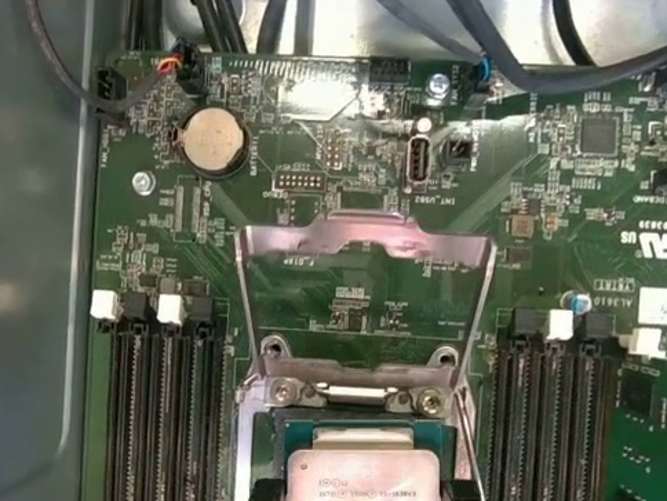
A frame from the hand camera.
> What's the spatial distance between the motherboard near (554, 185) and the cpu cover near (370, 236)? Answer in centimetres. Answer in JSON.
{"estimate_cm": 6.1}
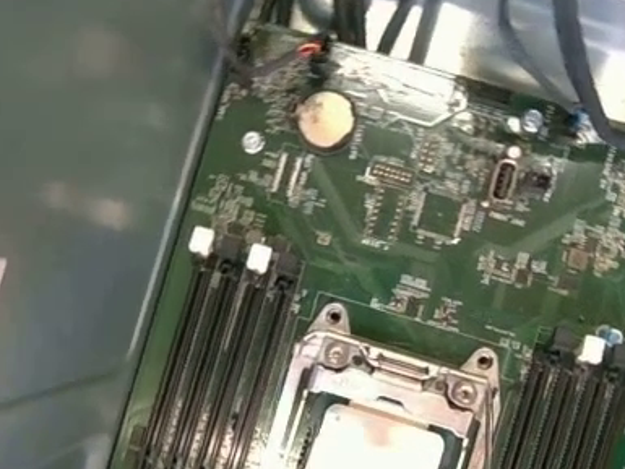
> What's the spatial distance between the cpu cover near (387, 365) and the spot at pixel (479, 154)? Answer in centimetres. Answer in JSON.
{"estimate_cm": 8.2}
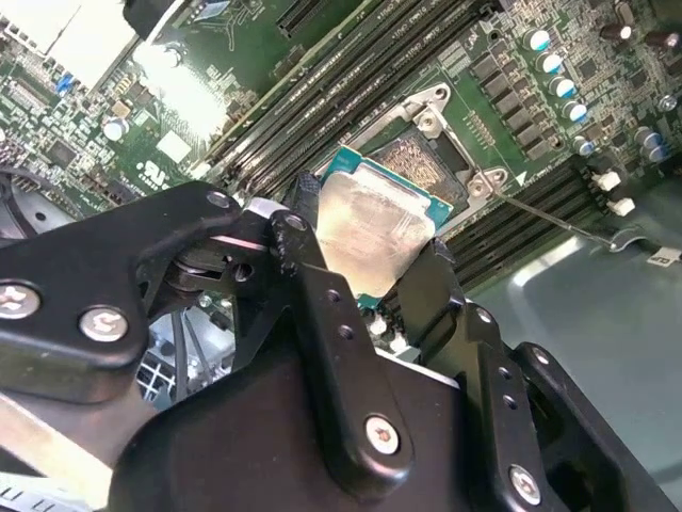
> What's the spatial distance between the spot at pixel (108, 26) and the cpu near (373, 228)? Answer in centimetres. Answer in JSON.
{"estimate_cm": 14.2}
